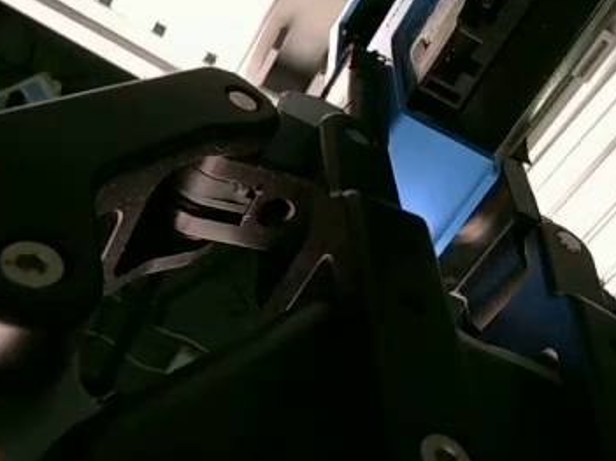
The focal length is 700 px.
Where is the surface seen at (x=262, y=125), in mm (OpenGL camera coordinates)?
(-7, 16, -107)

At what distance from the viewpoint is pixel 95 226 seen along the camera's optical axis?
77 millimetres

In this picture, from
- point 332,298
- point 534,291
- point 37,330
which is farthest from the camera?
point 534,291

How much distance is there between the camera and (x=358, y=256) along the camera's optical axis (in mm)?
87

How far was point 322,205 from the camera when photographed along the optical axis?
0.333 feet

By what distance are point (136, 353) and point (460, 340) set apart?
1.709 metres

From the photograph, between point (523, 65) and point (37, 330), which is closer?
point (37, 330)

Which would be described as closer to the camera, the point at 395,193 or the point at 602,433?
the point at 602,433

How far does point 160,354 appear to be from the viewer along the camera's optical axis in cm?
171.1

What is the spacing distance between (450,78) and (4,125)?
80 mm

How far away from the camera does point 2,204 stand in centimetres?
7.5

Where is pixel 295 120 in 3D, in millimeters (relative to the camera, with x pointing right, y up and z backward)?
(-2, 19, -121)

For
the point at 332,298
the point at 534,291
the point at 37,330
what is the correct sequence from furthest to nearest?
the point at 534,291, the point at 332,298, the point at 37,330

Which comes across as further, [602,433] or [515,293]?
[515,293]

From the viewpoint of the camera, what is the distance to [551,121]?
0.476 metres

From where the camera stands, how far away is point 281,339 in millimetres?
81

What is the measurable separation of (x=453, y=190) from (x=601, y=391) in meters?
0.057

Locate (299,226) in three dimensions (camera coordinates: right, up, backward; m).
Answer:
(-0.001, 0.001, -0.114)

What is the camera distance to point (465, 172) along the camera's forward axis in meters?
0.132

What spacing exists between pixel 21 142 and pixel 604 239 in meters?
0.518

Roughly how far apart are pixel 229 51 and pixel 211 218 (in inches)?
15.43

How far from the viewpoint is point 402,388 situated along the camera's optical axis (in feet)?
0.237

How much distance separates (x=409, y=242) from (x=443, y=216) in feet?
0.149
